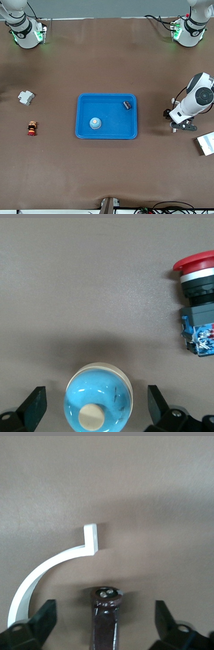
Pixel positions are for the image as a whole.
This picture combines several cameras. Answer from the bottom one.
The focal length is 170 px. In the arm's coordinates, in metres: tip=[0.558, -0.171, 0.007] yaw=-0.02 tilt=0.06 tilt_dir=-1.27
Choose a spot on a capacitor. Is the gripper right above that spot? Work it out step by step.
Capacitor: pixel (104, 617)
Where the gripper would land: (105, 610)
Offset right in the picture ≈ 0.000 m
Offset up in the picture ≈ 0.001 m
Picture right, in the arm's axes = (cos(yaw), sin(yaw)) = (cos(-0.02), sin(-0.02)) = (1.000, -0.020)
Picture up, in the arm's axes = (-sin(yaw), cos(yaw)) = (0.020, 1.000)
Move = offset right × picture right + offset up × picture up = 0.000 × (1.000, -0.020) + 0.001 × (0.020, 1.000) = (0.000, 0.001) m
Goal = tip + move = (0.558, -0.171) + (0.000, 0.001) = (0.558, -0.170) m
Length of the move = √(0.000² + 0.001²) = 0.001 m
Lined up (within 0.02 m)? 0.001 < 0.02, so yes
